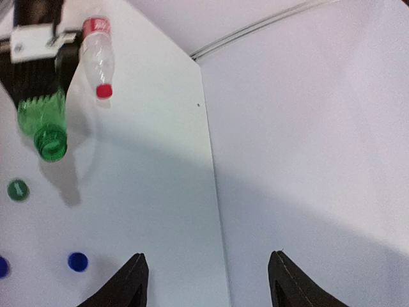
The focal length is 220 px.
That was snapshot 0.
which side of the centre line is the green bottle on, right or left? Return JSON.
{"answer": "left"}
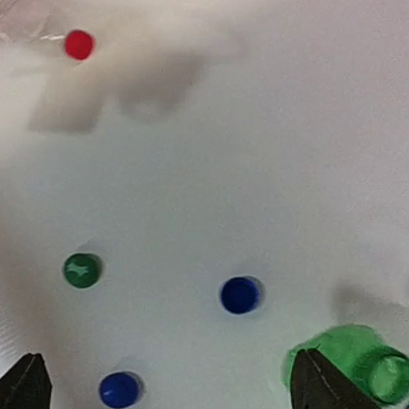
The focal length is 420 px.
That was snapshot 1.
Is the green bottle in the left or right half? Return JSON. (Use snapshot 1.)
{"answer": "right"}
